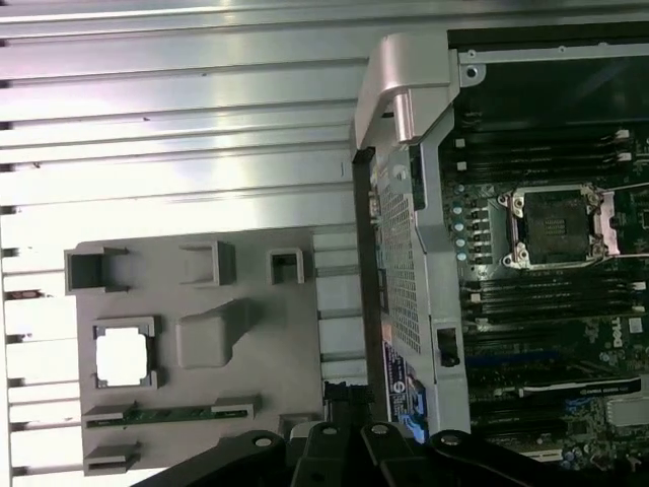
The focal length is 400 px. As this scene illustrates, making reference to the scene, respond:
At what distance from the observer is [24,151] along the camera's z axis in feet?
1.222

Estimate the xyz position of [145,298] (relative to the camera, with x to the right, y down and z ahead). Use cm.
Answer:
(-16.3, 4.6, 36.3)

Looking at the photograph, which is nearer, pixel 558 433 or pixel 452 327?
pixel 452 327

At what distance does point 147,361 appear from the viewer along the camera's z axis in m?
0.349

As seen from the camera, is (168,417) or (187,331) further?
(168,417)

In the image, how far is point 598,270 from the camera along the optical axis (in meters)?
0.364

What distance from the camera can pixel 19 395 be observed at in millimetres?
364

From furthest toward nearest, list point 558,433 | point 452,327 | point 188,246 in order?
1. point 558,433
2. point 188,246
3. point 452,327

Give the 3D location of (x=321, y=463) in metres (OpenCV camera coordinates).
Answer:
(-0.001, 0.050, 0.092)

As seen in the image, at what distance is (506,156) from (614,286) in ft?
0.502

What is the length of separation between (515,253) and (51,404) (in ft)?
1.463

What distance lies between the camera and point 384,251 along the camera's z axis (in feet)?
1.057

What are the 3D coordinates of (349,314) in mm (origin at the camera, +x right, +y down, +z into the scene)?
(23, 61, 375)

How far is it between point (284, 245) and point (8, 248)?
0.257 metres

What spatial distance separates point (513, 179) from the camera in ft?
1.193

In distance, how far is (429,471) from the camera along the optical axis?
9.1 centimetres

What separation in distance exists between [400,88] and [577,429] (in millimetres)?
342

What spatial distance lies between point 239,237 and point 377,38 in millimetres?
234

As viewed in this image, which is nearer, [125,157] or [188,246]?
[188,246]

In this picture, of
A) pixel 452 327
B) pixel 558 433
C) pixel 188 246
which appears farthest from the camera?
pixel 558 433

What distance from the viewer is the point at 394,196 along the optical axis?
0.270 metres

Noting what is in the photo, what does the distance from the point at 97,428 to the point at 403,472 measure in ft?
1.139

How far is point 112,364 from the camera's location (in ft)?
1.137
